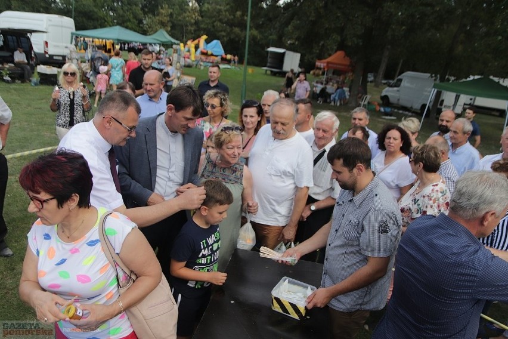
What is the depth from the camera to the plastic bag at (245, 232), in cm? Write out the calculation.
Edges: (248, 213), (245, 250)
Actual size across the view: about 32.8 cm
Size in the image = sqrt((248 - 245)^2 + (250 - 213)^2) = 37 px
Focal length: about 340 px
Distance from the camera = focal length * actual size / size in the image = 340 * 32.8 / 37 = 301.4 cm
